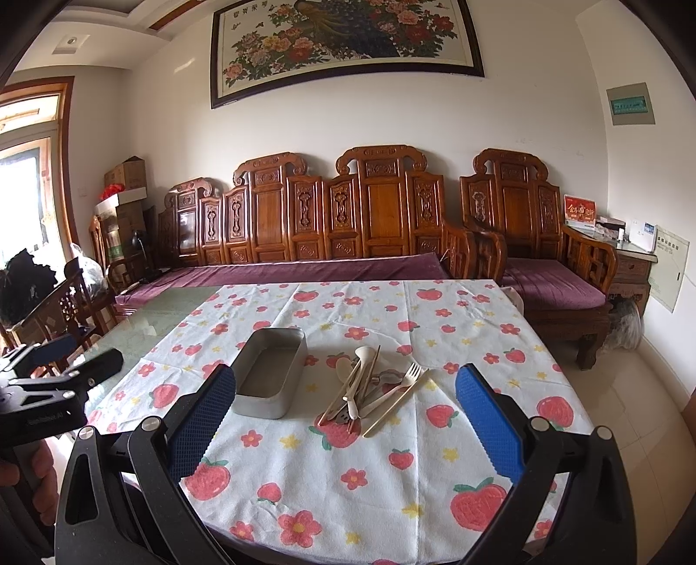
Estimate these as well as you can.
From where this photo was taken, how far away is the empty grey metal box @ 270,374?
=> 51.7 centimetres from the camera.
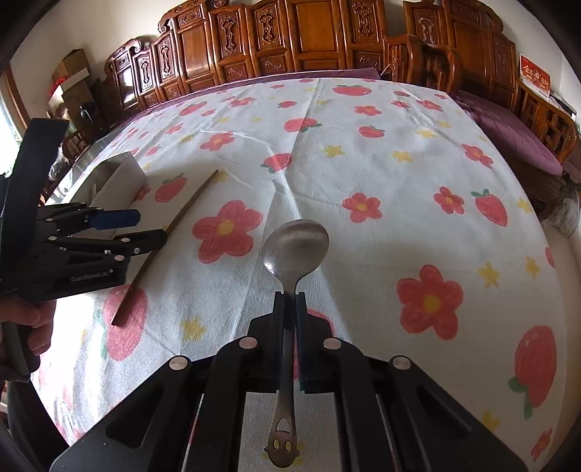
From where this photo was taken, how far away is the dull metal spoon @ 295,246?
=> 13.8 centimetres from the camera.
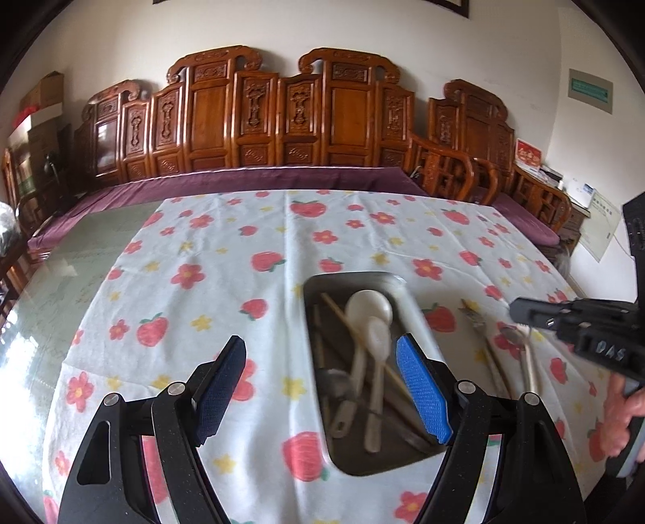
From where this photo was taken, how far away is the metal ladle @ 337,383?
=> 21.8 centimetres from the camera.
